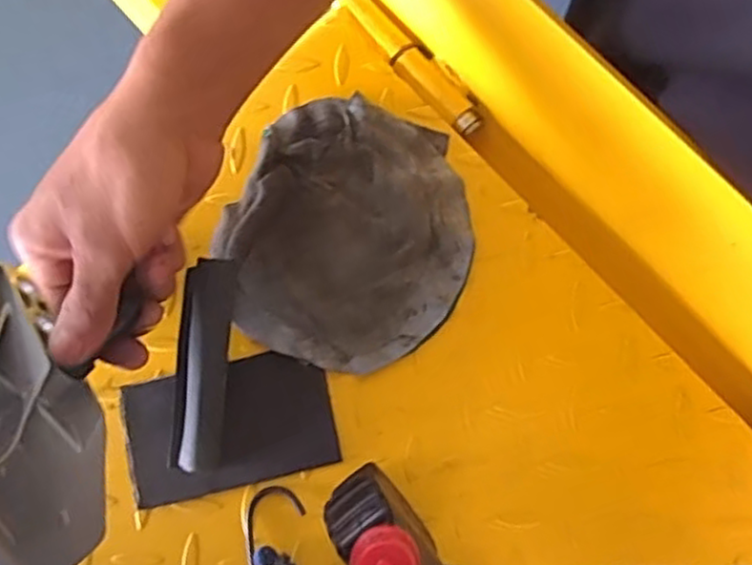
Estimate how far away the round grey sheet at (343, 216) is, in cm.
40.9
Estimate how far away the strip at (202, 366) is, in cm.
39.1
